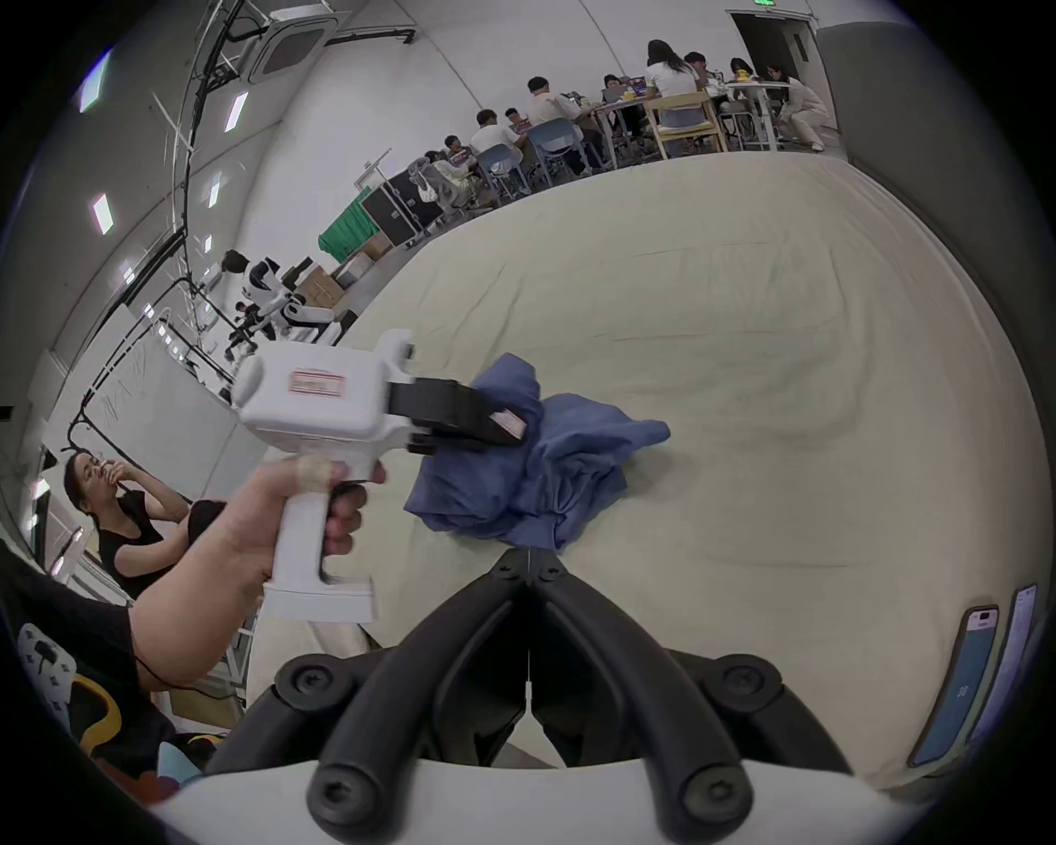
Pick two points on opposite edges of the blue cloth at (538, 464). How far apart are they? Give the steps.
True size ≈ 16.0 cm
Opposite edges: (504, 540), (570, 394)
Apparent size = √((570 − 504)² + (540 − 394)²) = 160 px
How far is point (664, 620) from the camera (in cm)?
19.6
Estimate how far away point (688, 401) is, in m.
0.29
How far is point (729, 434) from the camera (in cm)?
25.1
